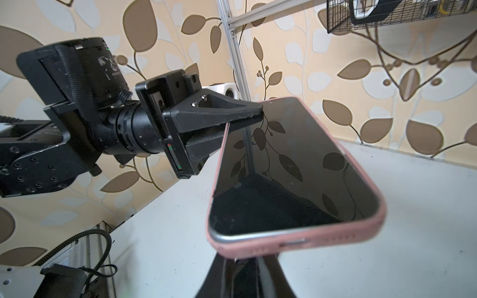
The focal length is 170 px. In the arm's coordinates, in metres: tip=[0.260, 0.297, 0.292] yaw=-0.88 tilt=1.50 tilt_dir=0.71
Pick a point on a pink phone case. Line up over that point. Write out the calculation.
Pink phone case: pixel (351, 232)
Spot straight below the gripper: (242, 240)
Error right in the picture ≈ 0.046 m
Error up in the picture ≈ -0.020 m, ignoring height (the point only appears above the landing spot because of the viewpoint)
Picture right, in the arm's axes = (cos(yaw), sin(yaw)) = (cos(-0.88), sin(-0.88)) = (0.637, -0.771)
Picture up, in the arm's axes = (-sin(yaw), cos(yaw)) = (0.771, 0.637)
Move = error right · picture right + error up · picture up = 0.046 · (0.637, -0.771) + (-0.020) · (0.771, 0.637) = (0.014, -0.048) m
New position = tip + move = (0.260, 0.297) + (0.014, -0.048) = (0.274, 0.249) m
Distance to move = √(0.014² + (-0.048)²) = 0.050 m
Already lined up (within 0.02 m)? 0.050 ≥ 0.02, so no
